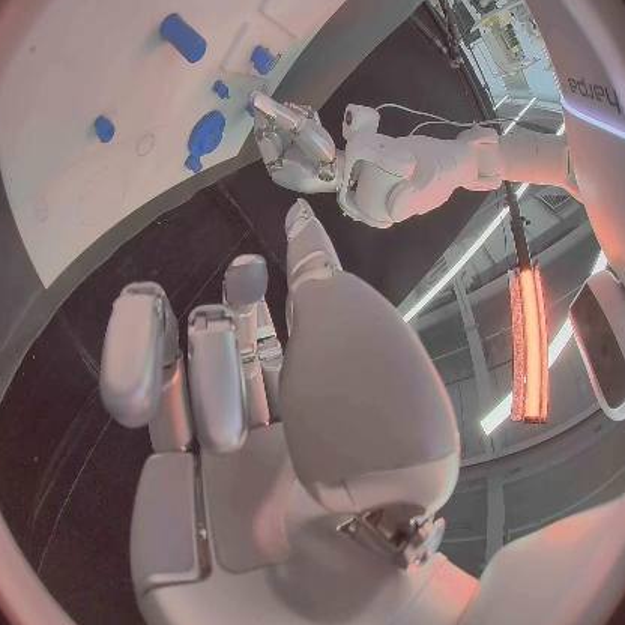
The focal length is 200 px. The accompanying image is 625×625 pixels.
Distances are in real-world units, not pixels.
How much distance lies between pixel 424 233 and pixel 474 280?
2.39 metres

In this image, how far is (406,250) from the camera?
1.21m

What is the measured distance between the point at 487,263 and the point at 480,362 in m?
1.54

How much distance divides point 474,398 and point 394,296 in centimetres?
212.8

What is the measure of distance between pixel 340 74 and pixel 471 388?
10.333ft

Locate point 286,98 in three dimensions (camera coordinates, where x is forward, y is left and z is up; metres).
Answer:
(0.341, 0.055, 0.373)

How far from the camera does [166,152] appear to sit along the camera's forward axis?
0.576ft

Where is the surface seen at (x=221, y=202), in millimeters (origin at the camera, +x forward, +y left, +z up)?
(745, 381, 370)

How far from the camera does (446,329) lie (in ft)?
8.62

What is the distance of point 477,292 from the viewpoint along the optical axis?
8.393ft

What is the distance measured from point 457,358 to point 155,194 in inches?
130.32

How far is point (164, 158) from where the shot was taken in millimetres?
181

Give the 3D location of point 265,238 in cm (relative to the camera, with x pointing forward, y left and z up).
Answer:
(89.2, 21.8, 27.5)

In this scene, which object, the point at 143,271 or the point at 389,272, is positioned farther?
the point at 389,272

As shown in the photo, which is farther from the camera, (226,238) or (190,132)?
(226,238)

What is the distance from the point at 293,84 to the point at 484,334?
3286mm

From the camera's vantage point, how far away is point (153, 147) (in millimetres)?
152

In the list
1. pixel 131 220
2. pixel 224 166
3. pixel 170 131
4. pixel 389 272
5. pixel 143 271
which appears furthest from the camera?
pixel 389 272

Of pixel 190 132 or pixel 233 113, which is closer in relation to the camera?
pixel 190 132

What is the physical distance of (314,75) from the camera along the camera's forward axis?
338 mm

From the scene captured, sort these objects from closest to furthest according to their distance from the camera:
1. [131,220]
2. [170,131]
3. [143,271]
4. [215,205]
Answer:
[170,131] < [131,220] < [143,271] < [215,205]

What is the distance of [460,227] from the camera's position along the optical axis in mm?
1166

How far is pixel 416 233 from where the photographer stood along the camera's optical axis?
116.1 cm
